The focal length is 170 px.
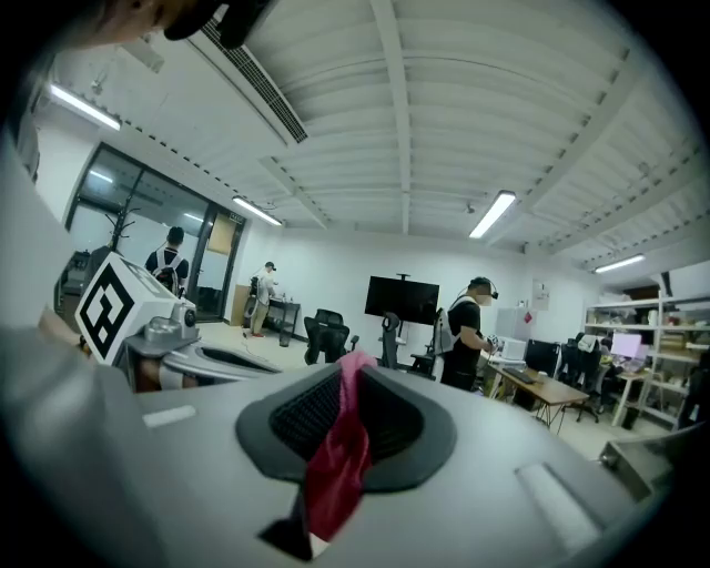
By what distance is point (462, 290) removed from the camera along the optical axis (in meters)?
2.900
